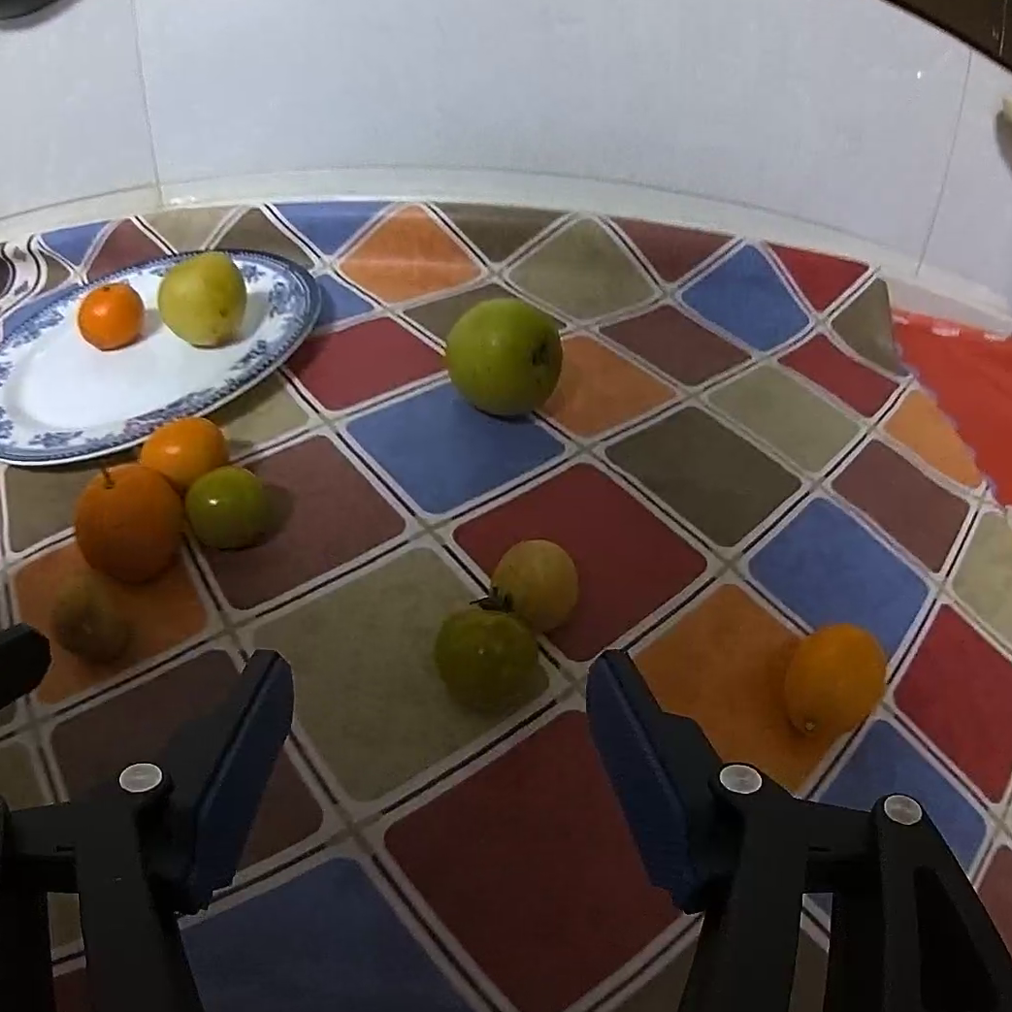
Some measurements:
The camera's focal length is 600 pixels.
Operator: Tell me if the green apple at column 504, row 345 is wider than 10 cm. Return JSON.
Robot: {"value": false}
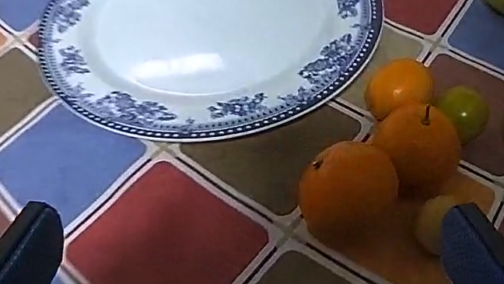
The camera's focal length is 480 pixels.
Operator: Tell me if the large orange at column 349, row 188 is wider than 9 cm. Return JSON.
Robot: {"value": false}
